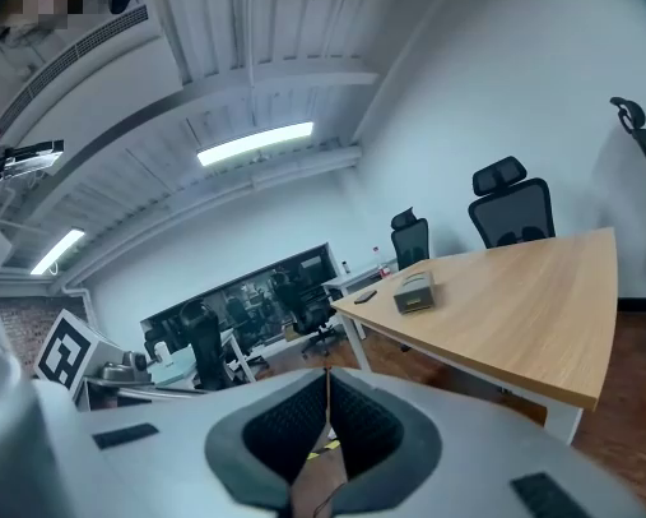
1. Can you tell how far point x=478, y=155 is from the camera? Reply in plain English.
Point x=478, y=155 sits about 1.31m away.
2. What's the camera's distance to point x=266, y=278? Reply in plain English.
Roughly 3.19m from the viewpoint.
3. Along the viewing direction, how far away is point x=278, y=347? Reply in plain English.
Around 3.02m.
